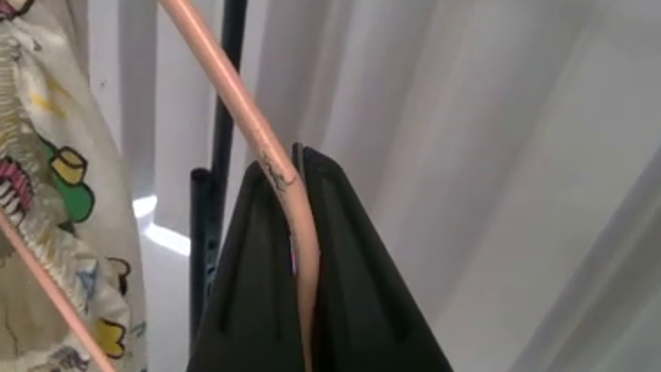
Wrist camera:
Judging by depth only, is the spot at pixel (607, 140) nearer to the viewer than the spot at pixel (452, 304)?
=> Yes.
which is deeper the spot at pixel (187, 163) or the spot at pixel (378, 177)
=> spot at pixel (187, 163)
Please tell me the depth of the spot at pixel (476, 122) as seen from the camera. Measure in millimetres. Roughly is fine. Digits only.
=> 910
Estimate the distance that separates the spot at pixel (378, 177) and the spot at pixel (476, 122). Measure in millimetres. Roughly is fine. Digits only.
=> 216
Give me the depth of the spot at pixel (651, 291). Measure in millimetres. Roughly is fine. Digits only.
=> 906
